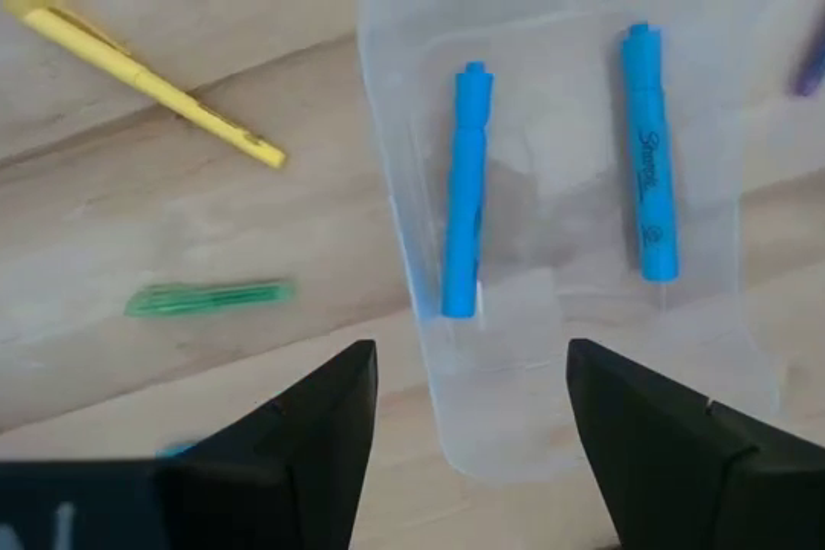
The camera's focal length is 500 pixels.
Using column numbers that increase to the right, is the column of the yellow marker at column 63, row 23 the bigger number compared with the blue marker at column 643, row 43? no
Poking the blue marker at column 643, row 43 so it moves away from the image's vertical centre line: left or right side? left
